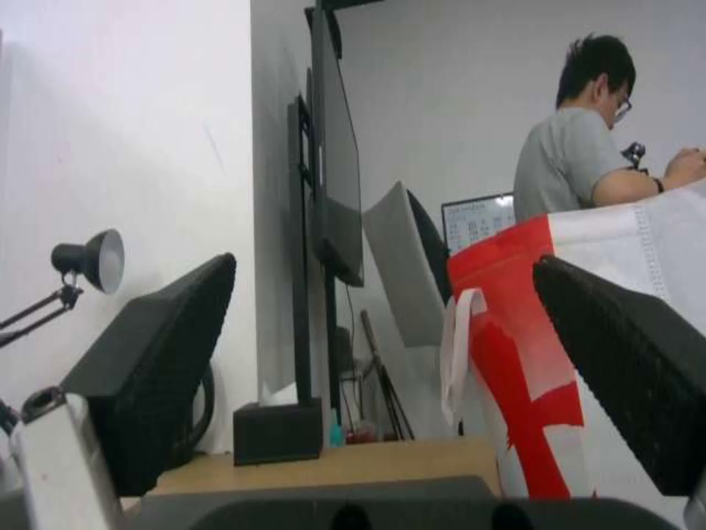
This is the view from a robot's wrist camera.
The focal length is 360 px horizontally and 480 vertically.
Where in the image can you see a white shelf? No white shelf in view
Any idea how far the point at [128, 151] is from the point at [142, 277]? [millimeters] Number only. 321
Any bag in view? Yes
